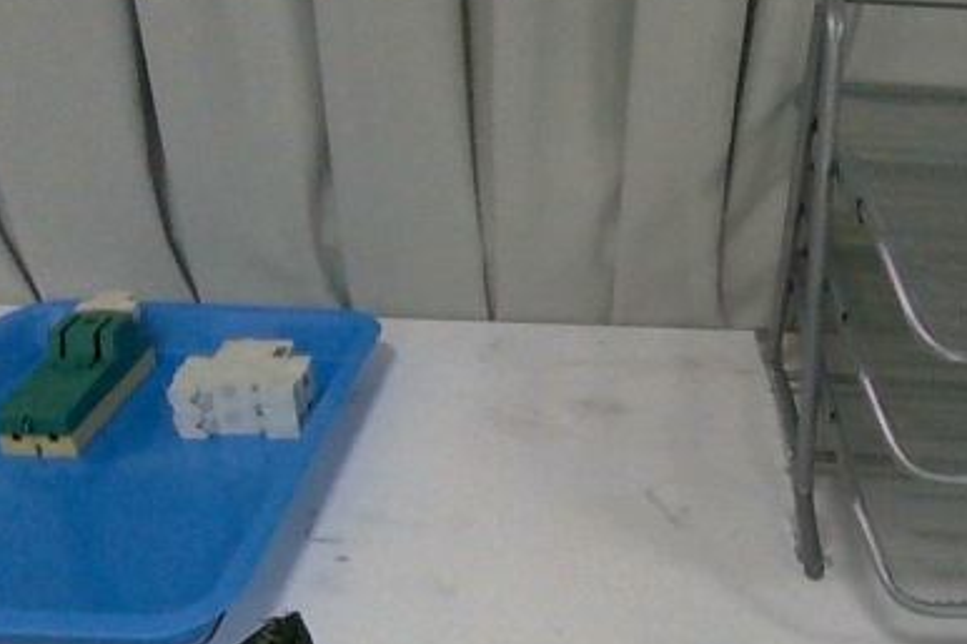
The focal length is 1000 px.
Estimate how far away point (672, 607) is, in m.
0.487
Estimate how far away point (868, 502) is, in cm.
56.4
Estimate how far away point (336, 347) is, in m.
0.683
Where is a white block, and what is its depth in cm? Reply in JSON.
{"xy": [241, 392], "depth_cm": 59.5}
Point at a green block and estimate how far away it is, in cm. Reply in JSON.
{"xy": [76, 387], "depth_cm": 59.8}
